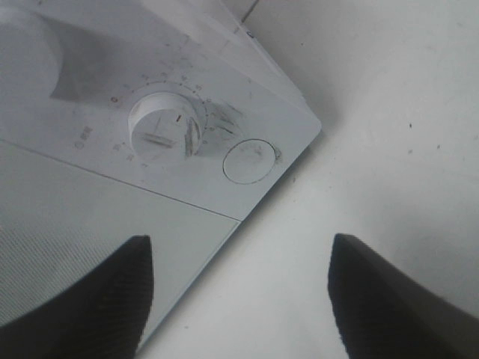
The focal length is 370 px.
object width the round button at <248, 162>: 3 centimetres
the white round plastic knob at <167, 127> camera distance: 19 centimetres
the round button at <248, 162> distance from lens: 24 centimetres
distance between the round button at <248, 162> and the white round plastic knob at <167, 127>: 7 centimetres
